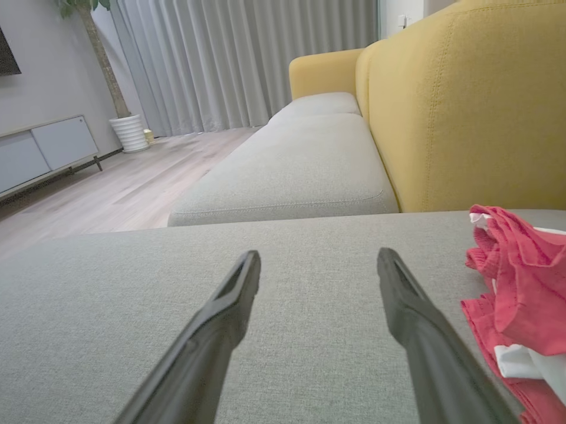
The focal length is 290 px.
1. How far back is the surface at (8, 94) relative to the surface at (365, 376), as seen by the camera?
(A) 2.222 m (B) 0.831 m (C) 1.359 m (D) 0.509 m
A
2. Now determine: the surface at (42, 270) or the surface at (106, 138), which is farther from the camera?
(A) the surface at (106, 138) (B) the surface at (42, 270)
A
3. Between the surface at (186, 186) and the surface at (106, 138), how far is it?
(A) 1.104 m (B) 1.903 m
B
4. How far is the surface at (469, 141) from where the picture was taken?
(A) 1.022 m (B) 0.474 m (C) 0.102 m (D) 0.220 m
B
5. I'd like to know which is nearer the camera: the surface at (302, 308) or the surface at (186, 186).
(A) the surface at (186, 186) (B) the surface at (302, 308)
B
